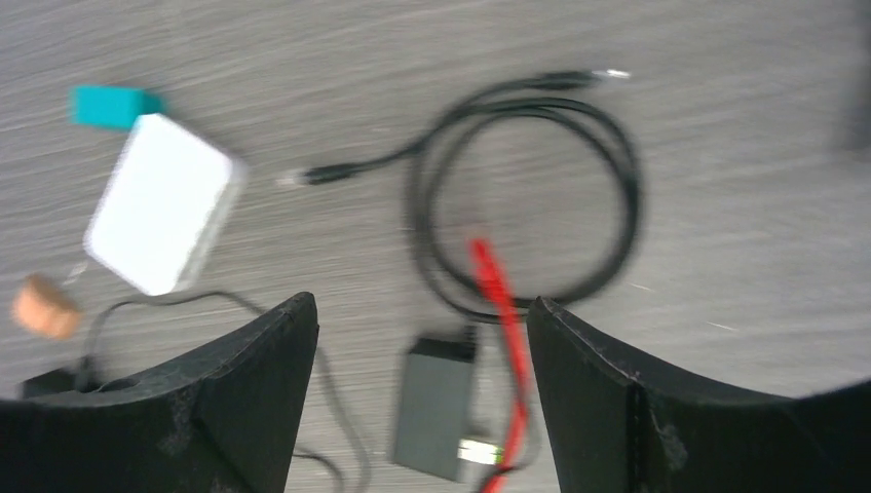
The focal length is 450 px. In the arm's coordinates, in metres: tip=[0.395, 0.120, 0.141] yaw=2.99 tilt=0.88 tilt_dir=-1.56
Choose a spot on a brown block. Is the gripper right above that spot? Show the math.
Brown block: at (46, 312)
Spot straight below the gripper: (463, 279)
Gap right in the picture ≈ -0.300 m
Gap up in the picture ≈ -0.029 m
Picture right, in the arm's axes = (cos(yaw), sin(yaw)) = (cos(2.99), sin(2.99)) = (-0.989, 0.151)
Picture up, in the arm's axes = (-sin(yaw), cos(yaw)) = (-0.151, -0.989)
Move = gap right × picture right + gap up × picture up = -0.300 × (-0.989, 0.151) + (-0.029) × (-0.151, -0.989) = (0.301, -0.017) m
Goal = tip + move = (0.395, 0.120) + (0.301, -0.017) = (0.696, 0.103) m
Length of the move = √(0.301² + (-0.017)²) = 0.301 m
Lined up (within 0.02 m)? 0.301 ≥ 0.02, so no
